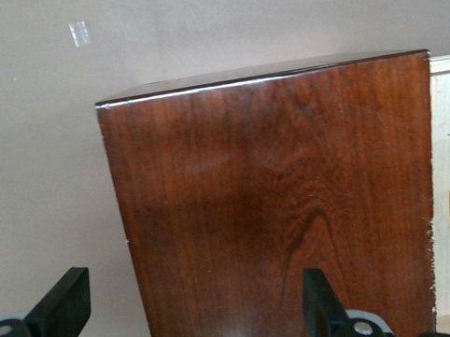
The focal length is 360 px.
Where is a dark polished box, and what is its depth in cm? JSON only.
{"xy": [273, 205], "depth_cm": 29.4}
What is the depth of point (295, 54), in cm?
47.6
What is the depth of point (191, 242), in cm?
29.7
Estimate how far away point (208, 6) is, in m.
0.457
